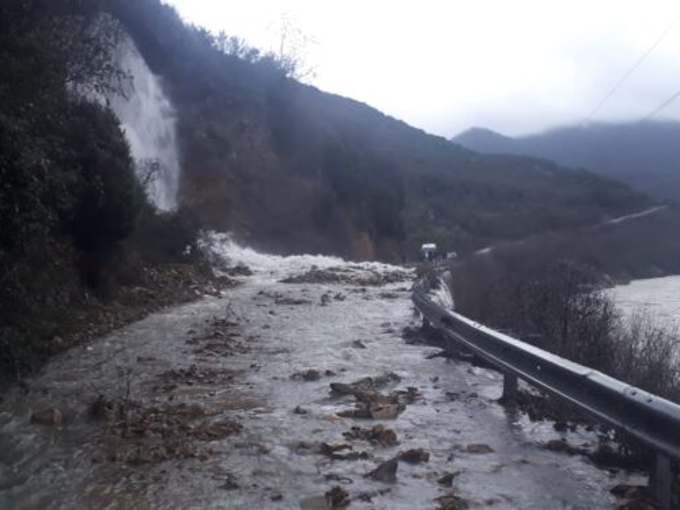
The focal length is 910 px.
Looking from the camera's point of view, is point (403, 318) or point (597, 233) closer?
point (403, 318)

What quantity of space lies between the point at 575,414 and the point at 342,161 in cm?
5596

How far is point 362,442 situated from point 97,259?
12221mm

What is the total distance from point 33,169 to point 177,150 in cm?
3394

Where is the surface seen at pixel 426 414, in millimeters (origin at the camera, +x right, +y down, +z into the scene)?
(834, 1540, 8882)

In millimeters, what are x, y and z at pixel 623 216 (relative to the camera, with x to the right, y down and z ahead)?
(12234, -1644, 39903)

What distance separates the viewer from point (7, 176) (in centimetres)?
994

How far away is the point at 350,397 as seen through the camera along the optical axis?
9.58 meters

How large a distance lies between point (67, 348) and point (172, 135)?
31.7 metres

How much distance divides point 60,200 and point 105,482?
6246mm

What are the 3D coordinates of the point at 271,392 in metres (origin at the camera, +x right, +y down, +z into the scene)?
(-0.76, 1.51, 10.03)

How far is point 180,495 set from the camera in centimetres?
627

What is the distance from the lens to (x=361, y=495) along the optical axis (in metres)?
6.18

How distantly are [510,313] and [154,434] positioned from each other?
25.0 ft

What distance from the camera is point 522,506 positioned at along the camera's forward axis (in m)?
6.01

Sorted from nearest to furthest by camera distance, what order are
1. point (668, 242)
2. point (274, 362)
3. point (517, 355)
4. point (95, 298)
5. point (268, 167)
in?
point (517, 355), point (274, 362), point (95, 298), point (668, 242), point (268, 167)

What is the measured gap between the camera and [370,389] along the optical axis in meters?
10.0

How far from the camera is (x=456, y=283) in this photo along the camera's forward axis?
21.6 meters

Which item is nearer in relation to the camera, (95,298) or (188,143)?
(95,298)

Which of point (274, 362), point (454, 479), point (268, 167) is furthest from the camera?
point (268, 167)

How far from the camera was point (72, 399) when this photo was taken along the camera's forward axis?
31.3 feet

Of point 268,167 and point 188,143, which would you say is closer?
point 188,143

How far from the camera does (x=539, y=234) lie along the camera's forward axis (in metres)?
36.7
